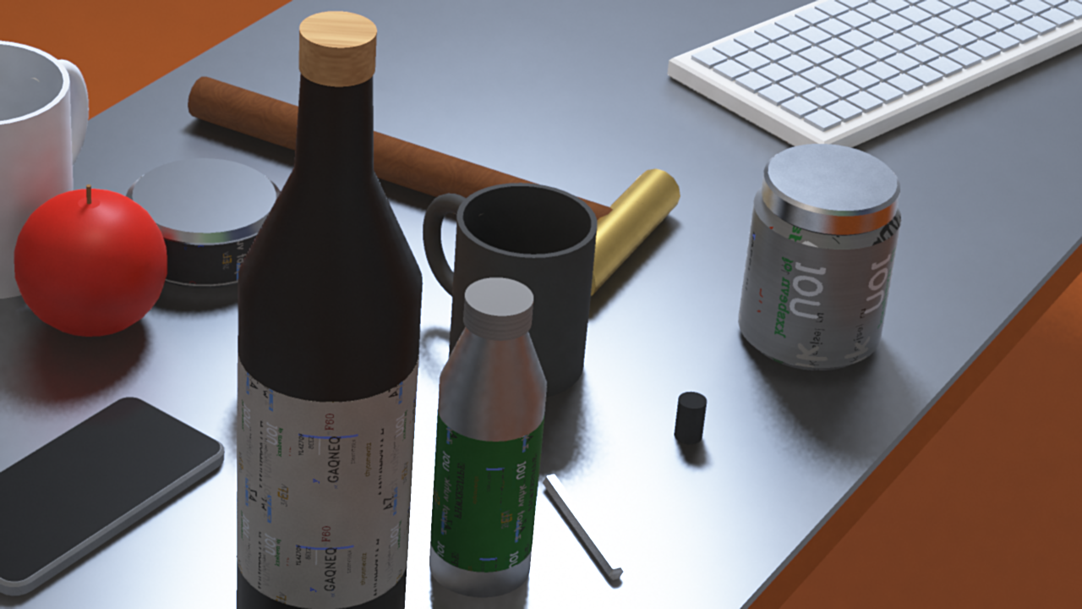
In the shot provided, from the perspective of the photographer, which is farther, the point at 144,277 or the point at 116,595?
the point at 144,277

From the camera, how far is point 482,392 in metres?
1.14

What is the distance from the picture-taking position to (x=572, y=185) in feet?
4.96

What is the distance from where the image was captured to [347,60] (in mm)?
1004

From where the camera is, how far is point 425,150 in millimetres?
1483

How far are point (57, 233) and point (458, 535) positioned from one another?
27.9cm

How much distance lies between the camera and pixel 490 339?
44.59 inches

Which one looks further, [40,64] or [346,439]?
[40,64]

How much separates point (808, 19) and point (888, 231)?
0.36 metres

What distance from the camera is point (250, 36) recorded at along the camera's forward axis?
64.36 inches

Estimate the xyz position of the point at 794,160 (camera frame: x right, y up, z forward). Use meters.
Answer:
(0.131, 0.075, 1.356)

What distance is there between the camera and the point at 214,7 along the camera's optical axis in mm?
2950

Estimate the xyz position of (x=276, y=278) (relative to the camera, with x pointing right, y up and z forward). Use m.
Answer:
(-0.106, 0.010, 1.047)

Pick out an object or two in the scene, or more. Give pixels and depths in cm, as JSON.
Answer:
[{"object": "bottle", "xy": [488, 446], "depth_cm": 115.3}, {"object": "mug", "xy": [35, 139], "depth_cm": 133.6}]

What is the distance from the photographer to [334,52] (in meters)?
1.00

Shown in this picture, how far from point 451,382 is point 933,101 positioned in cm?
56.1

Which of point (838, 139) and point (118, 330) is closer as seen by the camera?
point (118, 330)

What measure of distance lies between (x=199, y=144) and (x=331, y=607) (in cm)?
46.7
